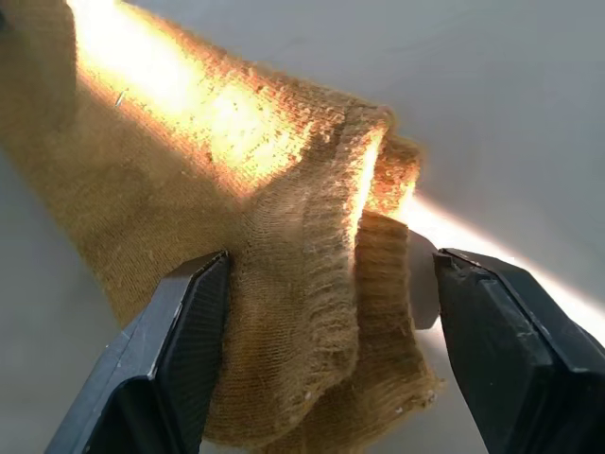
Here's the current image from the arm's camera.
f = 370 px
Question: Quick one: depth of point (379, 311) (cm)? Roughly is fine.
Answer: Depth: 9 centimetres.

Question: Which is the far one, point (397, 294) or point (524, 218)?
Answer: point (524, 218)

Question: Depth-wise, point (296, 305) or point (223, 210): which comes first?
Answer: Point (296, 305) is closer.

